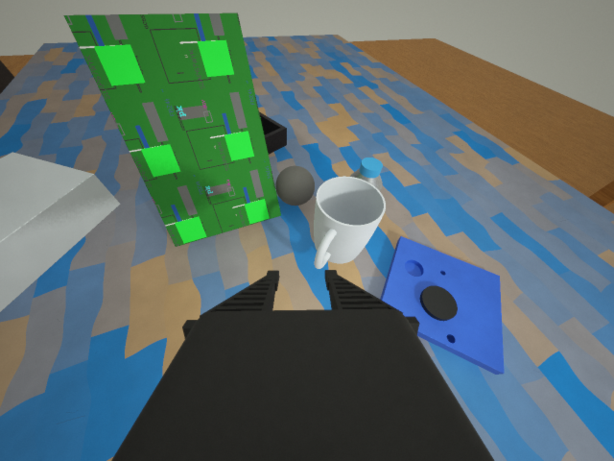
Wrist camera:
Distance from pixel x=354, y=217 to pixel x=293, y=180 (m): 0.113 meters
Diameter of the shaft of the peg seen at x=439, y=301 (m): 0.044 meters
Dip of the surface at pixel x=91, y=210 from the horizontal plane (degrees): 90°
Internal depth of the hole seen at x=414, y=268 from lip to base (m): 0.008 meters
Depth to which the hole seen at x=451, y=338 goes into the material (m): 0.012 meters
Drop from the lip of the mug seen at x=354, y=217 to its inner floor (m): 0.097 meters
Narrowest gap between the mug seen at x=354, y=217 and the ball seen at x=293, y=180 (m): 0.041 meters
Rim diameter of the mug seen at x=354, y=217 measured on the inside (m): 0.081 meters
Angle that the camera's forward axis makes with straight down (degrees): 37°
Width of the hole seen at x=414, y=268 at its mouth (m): 0.027 meters
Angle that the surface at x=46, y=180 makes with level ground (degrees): 0°
